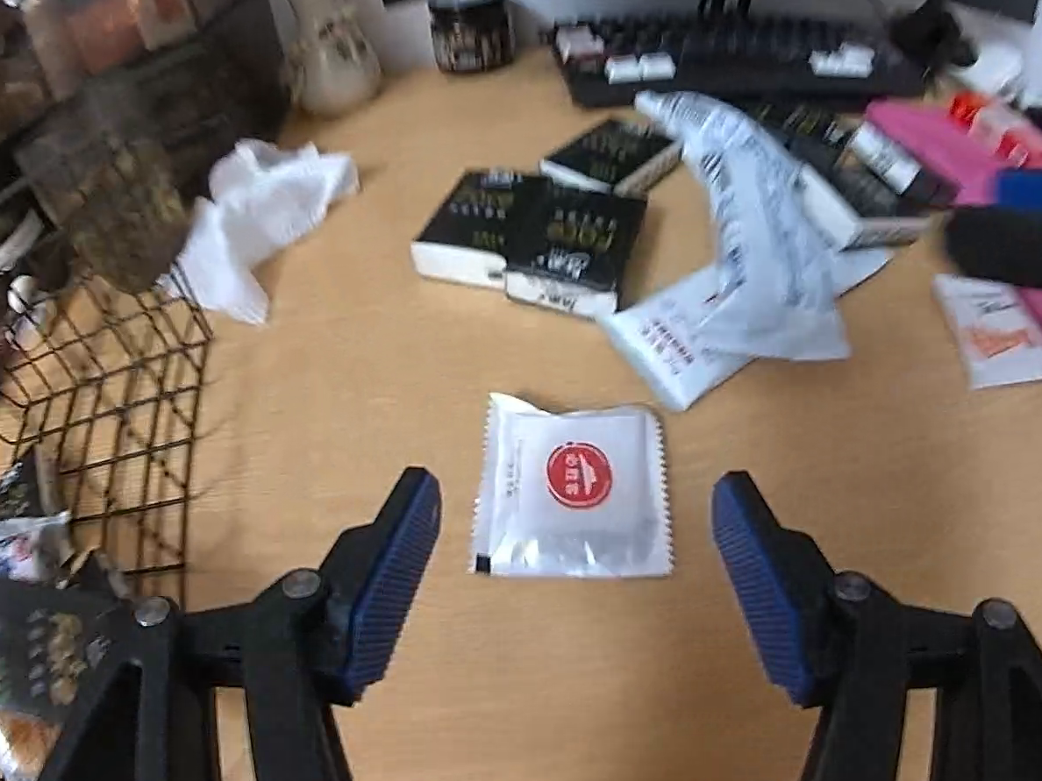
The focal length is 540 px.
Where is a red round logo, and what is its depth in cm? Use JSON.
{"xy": [574, 486], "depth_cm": 16.9}
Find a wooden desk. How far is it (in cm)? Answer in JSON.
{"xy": [369, 372], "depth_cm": 21.3}
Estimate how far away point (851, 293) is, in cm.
22.9
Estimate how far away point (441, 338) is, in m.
0.22
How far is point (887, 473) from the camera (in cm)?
17.2
